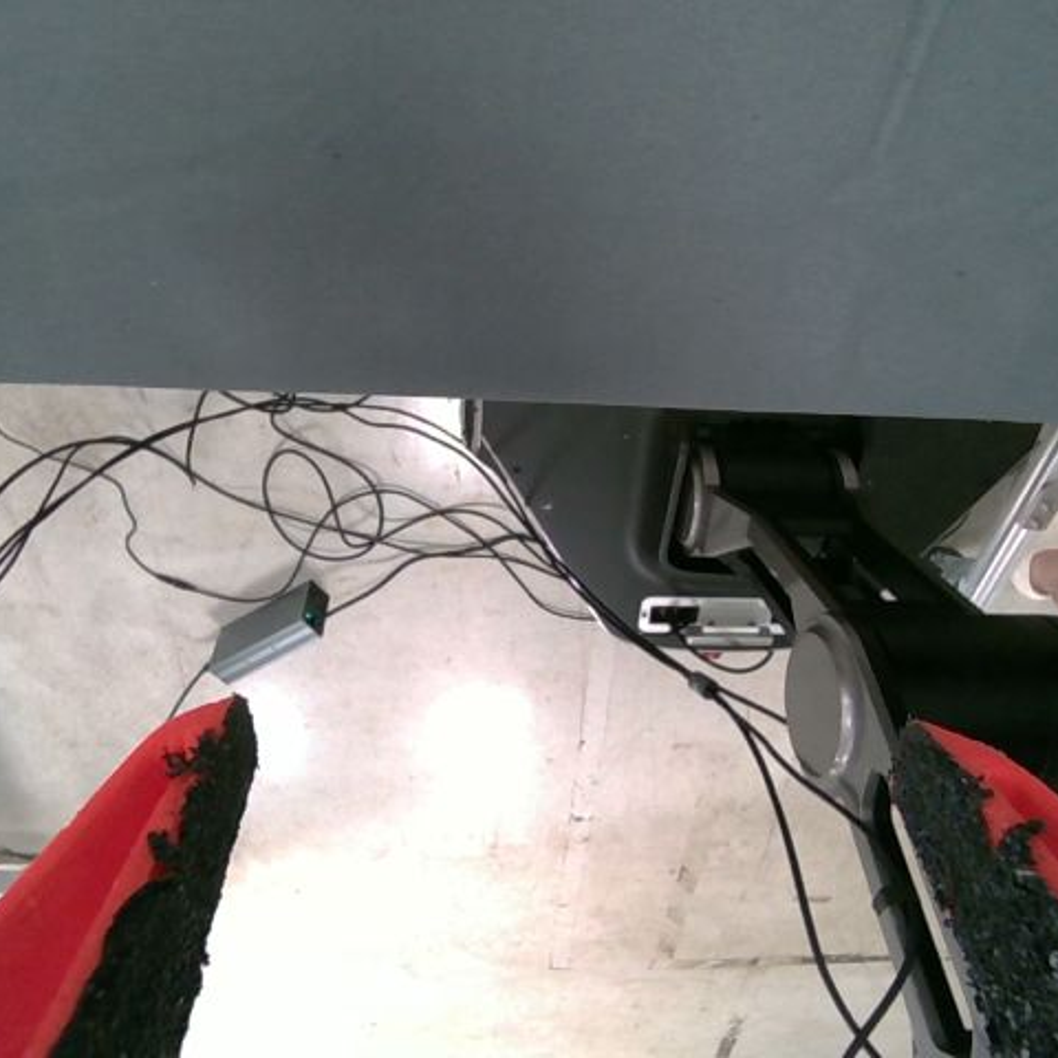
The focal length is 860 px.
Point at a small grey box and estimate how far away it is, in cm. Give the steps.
Position in the image: (270, 633)
Edge pixels: (208, 666), (327, 599)
Size in pixels = √((327 - 208)² + (666 - 599)²) = 137 px
Real size ≈ 23.7 cm
Distance = focal length × real size / size in pixels = 860 × 23.7 / 137 = 148.8 cm
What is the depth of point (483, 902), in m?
2.084
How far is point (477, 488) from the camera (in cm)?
133.7
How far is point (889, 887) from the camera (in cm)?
47.6
